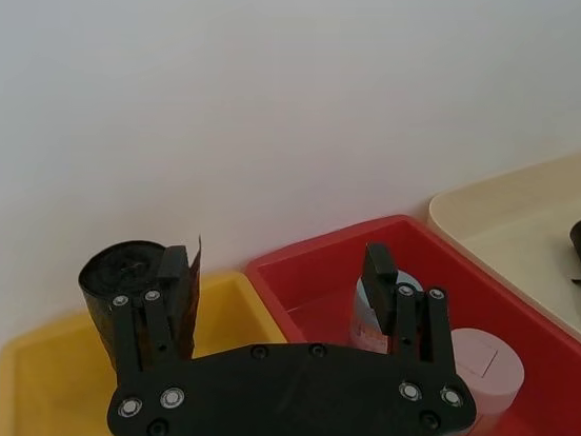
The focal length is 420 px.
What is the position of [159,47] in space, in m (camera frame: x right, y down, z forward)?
(-0.080, -0.103, 0.247)

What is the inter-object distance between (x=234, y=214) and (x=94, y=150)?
121 mm

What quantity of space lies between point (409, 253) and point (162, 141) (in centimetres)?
27.8

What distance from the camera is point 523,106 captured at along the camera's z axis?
0.47 metres

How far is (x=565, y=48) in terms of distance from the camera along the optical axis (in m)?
0.46

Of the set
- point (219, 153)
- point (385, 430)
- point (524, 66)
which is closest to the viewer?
point (385, 430)

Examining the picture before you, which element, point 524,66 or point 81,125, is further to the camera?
point 524,66

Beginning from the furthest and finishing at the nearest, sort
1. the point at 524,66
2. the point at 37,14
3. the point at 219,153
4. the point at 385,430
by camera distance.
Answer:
the point at 524,66, the point at 219,153, the point at 37,14, the point at 385,430

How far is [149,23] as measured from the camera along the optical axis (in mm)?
237

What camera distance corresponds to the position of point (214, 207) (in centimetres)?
33.1

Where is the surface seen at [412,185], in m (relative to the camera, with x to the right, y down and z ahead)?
(0.127, -0.034, 0.442)

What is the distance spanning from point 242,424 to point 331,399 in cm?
2.2

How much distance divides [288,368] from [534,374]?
12.40 inches

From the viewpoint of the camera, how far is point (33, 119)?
23.9cm

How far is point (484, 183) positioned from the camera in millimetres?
496

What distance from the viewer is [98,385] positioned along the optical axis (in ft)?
1.09

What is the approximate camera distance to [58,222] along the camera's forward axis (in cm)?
28.0

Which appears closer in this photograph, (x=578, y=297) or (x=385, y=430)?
(x=385, y=430)

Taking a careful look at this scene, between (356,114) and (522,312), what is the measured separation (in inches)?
8.26

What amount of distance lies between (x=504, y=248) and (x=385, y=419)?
48.8 centimetres

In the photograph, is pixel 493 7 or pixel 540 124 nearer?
pixel 493 7

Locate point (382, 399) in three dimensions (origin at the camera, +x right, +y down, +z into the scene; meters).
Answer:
(0.023, 0.045, 0.103)

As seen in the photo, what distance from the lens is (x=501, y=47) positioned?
16.12 inches
